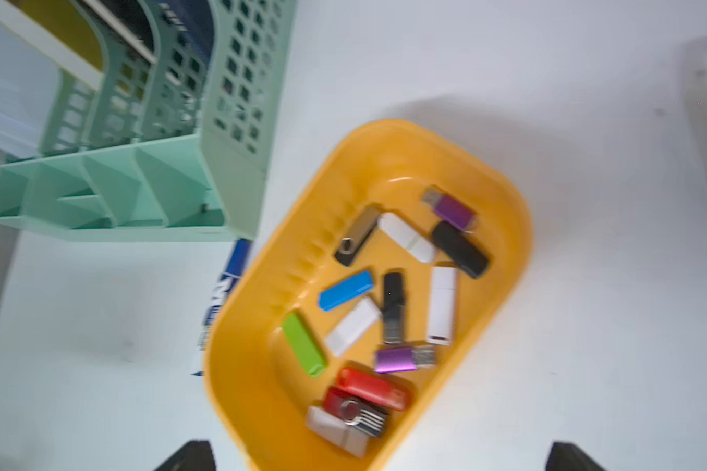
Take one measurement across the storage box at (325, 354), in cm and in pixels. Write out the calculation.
True span ≈ 24.5 cm
Endpoints: (247, 463), (470, 155)
Apparent span = sqrt((470 - 247)^2 + (463 - 155)^2) = 380 px
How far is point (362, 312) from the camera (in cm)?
29.6
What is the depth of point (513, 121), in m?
0.29
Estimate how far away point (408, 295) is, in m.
0.29
